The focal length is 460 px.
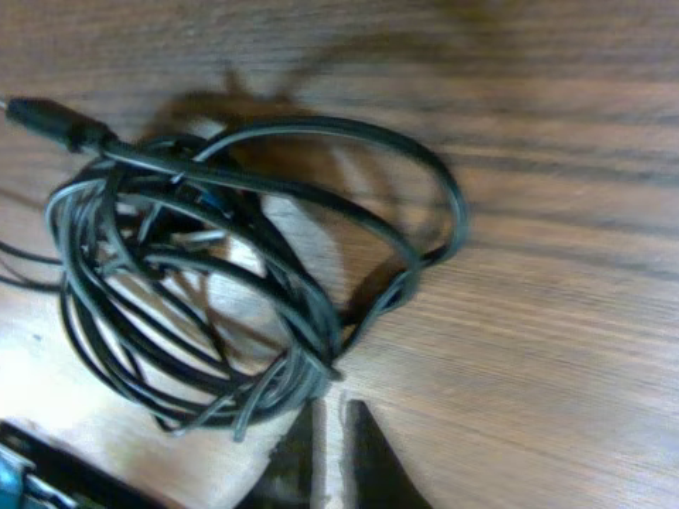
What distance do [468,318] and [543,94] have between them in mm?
58

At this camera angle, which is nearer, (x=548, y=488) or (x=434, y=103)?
(x=434, y=103)

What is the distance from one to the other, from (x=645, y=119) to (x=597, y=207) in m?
0.018

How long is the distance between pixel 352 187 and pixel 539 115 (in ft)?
0.145

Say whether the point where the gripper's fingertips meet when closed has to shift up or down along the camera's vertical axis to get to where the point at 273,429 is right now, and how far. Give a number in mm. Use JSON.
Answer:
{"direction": "down", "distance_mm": 44}

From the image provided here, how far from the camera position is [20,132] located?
0.542 ft

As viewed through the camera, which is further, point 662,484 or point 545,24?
point 662,484

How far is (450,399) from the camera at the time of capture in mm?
138

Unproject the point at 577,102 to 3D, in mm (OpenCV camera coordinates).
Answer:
(41, -26, 78)

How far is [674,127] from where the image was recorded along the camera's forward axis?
0.074 meters

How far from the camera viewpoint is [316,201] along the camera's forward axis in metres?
0.107

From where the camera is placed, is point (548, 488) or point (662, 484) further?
point (548, 488)

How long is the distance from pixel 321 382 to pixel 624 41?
0.367 feet

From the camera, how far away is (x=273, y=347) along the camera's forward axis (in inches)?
6.45

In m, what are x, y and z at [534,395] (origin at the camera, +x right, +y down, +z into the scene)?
(0.052, 0.037, 0.121)

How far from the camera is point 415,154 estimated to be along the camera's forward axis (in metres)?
0.096

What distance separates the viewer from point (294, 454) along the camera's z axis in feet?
0.224

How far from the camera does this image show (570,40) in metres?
0.074

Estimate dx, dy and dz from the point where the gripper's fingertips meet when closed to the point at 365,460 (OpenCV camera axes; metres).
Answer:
(0.004, -0.004, -0.028)

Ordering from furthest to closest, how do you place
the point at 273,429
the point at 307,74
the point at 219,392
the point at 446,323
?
1. the point at 273,429
2. the point at 219,392
3. the point at 446,323
4. the point at 307,74

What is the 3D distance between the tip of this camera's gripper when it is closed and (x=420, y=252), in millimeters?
44

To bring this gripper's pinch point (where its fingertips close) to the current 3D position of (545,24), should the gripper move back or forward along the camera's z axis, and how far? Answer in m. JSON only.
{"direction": "back", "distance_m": 0.021}

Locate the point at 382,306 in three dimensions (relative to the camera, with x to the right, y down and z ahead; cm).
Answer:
(1.2, 1.4, 12.4)

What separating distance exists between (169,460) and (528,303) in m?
0.286

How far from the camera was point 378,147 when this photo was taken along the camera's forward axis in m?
0.101

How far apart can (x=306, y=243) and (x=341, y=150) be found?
1.29 inches

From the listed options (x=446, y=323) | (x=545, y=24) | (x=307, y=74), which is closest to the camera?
(x=545, y=24)
